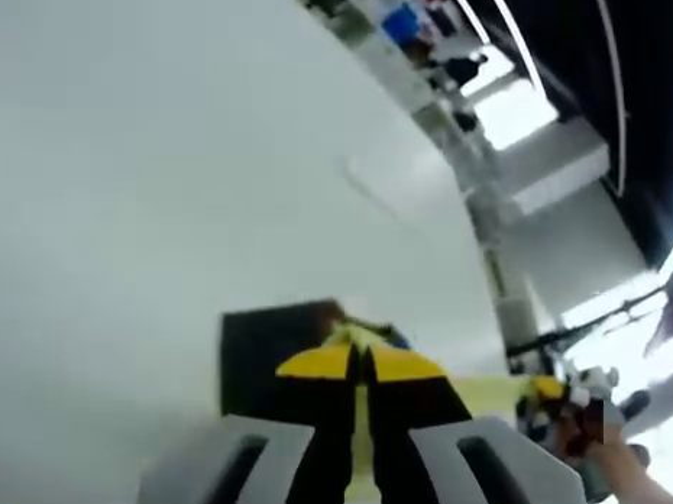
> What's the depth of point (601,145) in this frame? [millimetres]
2889 mm.
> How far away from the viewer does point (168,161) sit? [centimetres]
24.4 cm.
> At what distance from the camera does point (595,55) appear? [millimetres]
2160 mm.
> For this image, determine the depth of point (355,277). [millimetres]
405 mm.
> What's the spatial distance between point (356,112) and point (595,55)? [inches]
158.8 in.
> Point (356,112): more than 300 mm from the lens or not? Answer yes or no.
Yes.
